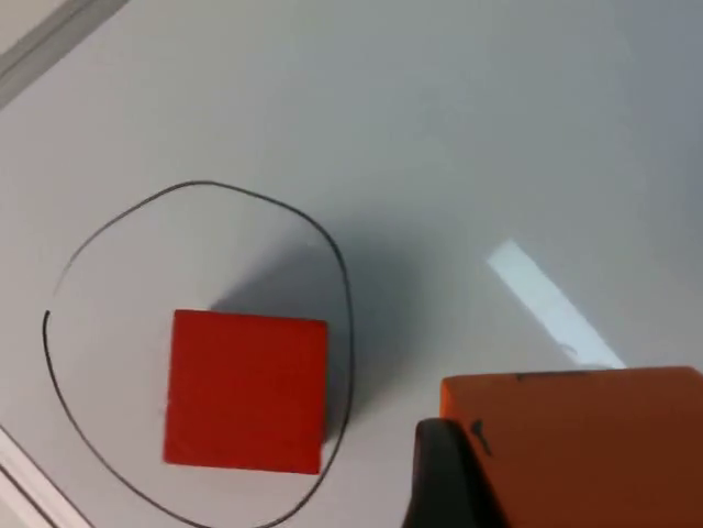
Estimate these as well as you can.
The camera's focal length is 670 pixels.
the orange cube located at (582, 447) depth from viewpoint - 11.1 cm.
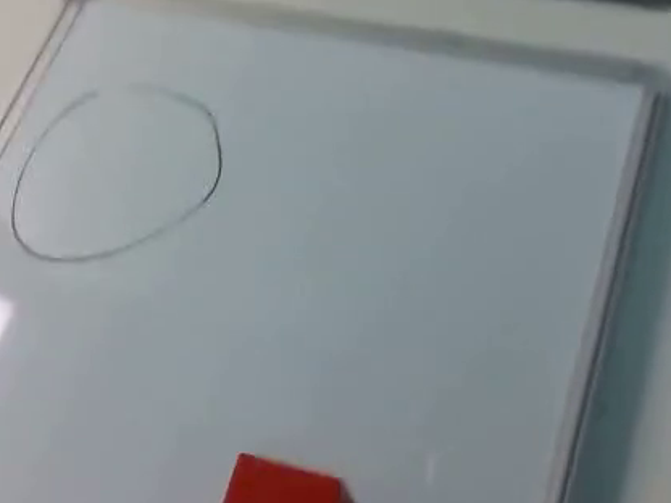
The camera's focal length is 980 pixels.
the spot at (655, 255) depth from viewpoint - 52.7 cm.
